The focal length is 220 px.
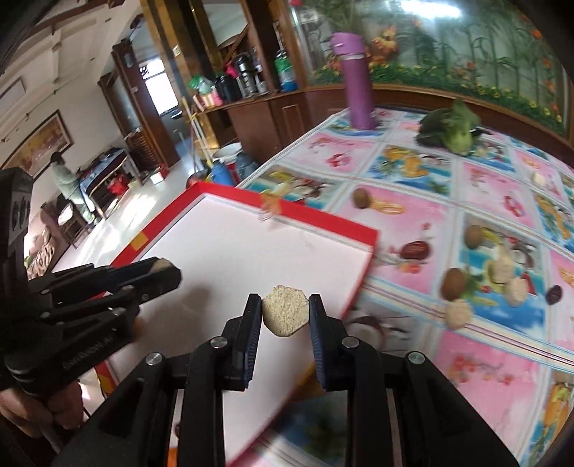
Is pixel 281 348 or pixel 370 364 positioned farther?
pixel 281 348

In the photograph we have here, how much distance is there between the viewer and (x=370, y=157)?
0.319 meters

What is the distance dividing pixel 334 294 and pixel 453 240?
138mm

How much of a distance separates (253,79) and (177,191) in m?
1.508

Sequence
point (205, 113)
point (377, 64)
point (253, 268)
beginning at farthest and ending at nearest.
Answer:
point (205, 113)
point (377, 64)
point (253, 268)

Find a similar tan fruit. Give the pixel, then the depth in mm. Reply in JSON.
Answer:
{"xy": [285, 314], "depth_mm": 115}

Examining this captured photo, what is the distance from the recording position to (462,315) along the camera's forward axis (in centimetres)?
11.7

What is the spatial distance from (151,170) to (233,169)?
2679mm

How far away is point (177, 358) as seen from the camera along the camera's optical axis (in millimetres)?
71

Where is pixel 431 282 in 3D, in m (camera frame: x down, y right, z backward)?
(0.034, 0.126, -0.158)

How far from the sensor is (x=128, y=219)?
7.405 feet

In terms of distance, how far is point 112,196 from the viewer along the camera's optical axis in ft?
9.984

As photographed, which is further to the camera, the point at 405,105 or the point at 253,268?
the point at 405,105

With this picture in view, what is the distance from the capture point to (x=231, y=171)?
1.673 m

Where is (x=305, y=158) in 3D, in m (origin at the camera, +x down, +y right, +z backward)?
(-0.142, 0.035, -0.352)

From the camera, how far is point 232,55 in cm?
136.9

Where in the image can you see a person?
(66,180)

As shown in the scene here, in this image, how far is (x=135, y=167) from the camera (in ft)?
9.476

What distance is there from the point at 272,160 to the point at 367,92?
0.829 feet
